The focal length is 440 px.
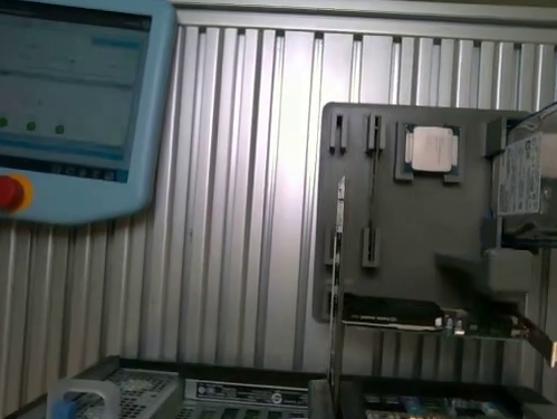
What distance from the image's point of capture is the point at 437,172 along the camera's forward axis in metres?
0.42

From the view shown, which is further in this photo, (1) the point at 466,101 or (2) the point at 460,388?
(1) the point at 466,101

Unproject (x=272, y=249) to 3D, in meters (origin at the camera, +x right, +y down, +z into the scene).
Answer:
(-0.005, 0.041, 0.443)

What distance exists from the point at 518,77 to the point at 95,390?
473 millimetres

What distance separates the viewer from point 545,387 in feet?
1.35

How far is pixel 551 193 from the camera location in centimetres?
30.7

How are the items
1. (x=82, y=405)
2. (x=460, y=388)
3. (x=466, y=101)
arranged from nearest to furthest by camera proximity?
(x=82, y=405) < (x=460, y=388) < (x=466, y=101)

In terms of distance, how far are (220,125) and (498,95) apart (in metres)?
0.28

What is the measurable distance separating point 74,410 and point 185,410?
0.13m

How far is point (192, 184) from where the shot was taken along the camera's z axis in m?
0.46

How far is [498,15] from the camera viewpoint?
437 mm

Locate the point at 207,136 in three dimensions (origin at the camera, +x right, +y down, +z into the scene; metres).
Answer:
(-0.072, -0.073, 0.454)

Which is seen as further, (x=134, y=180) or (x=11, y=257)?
(x=11, y=257)

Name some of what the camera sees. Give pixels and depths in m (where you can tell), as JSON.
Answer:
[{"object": "tray", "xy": [389, 246], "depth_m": 0.425}, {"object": "teach pendant", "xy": [44, 89], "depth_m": 0.438}, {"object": "ram", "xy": [335, 292]}]

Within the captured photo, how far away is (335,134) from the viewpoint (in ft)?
1.36

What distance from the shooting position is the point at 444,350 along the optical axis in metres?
0.43

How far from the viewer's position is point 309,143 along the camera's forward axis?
1.468ft

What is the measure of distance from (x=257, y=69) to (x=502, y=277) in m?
0.31
